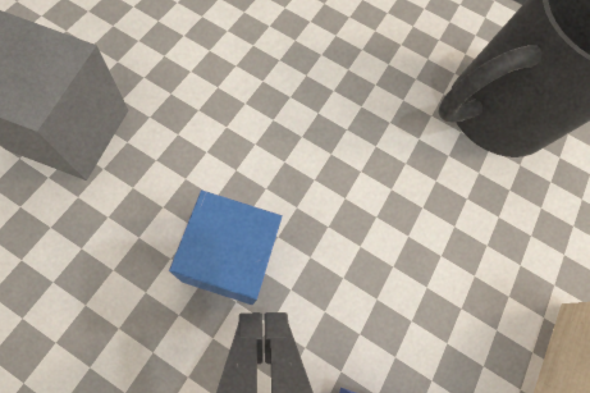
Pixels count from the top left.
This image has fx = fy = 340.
To line up with the block at pixel (225, 247), the gripper must shift left.
Out of the block at pixel (36, 94) and the mug, the TCP is closer to the block.
Out of the spot at (78, 133) and the spot at (382, 50), the TCP is closer to the spot at (78, 133).
